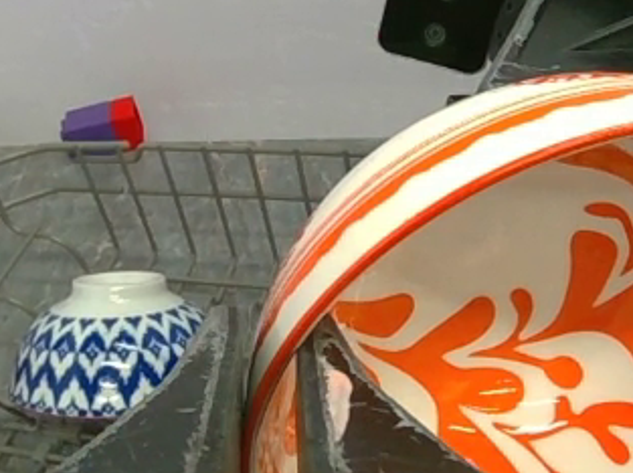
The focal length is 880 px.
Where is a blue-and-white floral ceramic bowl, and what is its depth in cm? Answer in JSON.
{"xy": [106, 342], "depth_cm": 41.5}
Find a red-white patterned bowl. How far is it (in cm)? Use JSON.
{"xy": [605, 261], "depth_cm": 17.9}
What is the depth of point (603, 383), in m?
0.185
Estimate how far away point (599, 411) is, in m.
0.184
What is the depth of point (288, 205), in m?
0.619
